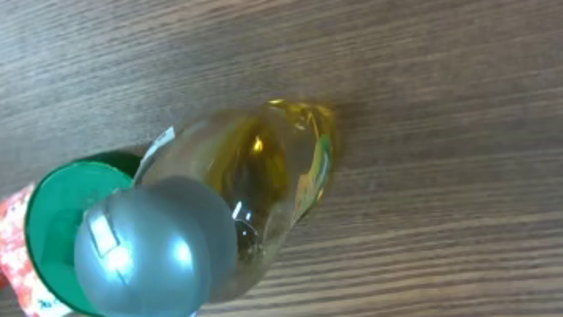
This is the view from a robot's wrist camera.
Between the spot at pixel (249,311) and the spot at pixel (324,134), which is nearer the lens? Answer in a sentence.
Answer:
Out of the spot at pixel (324,134) and the spot at pixel (249,311), closest to the camera is the spot at pixel (324,134).
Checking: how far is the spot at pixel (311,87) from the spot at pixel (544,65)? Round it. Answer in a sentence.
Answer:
A string stretched from the spot at pixel (311,87) to the spot at pixel (544,65) would measure 4 in.
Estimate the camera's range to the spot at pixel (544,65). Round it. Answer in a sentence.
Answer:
The photo places the spot at pixel (544,65) at a depth of 9 in.
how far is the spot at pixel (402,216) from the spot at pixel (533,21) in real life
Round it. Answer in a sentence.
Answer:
The segment joining the spot at pixel (533,21) and the spot at pixel (402,216) has a length of 4 in.
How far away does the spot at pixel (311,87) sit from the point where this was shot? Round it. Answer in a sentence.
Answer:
The estimated depth of the spot at pixel (311,87) from the camera is 10 in.
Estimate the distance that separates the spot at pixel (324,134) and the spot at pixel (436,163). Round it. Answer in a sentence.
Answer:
The vector from the spot at pixel (324,134) to the spot at pixel (436,163) has a length of 2 in.
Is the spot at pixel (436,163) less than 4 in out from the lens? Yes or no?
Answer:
No.
